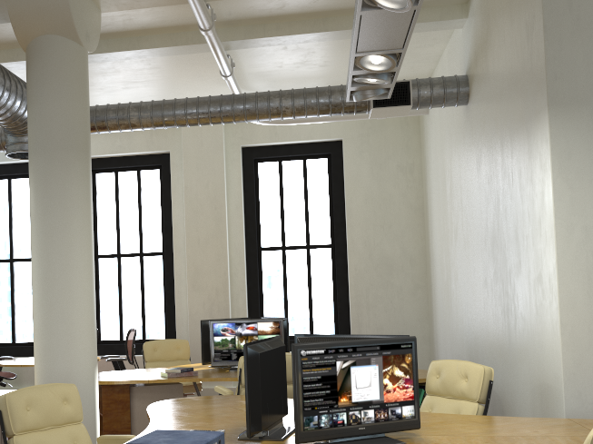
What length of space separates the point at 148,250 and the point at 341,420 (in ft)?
51.7

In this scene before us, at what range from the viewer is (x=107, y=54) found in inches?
349

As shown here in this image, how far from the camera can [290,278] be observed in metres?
20.3

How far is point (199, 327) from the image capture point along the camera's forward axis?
41.0 feet

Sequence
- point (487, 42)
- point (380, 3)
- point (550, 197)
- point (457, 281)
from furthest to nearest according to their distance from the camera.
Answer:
1. point (457, 281)
2. point (487, 42)
3. point (550, 197)
4. point (380, 3)

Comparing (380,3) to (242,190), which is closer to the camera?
(380,3)

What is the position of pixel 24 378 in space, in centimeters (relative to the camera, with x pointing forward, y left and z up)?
(1274, 449, -259)

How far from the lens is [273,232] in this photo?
2035 cm

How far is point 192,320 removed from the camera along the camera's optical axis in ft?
41.1

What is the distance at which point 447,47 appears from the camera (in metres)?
10.1

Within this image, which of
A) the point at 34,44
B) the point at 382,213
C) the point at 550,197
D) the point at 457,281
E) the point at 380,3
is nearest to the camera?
the point at 380,3

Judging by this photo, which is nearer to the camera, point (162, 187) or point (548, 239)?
point (548, 239)

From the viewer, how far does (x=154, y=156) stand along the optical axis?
520 inches

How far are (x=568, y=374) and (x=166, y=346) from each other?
5.70 m

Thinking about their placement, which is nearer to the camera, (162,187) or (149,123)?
(149,123)

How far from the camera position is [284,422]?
507 cm

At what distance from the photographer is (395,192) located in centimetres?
1282

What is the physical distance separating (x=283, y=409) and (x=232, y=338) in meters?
3.97

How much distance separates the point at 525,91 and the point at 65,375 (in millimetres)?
4141

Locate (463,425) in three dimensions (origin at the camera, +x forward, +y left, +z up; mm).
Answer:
(4915, -970, -1204)

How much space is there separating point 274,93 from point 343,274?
15.5 feet

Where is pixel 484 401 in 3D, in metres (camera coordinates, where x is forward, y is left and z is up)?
(5.88, -1.30, -1.27)

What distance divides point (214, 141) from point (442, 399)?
7.46m
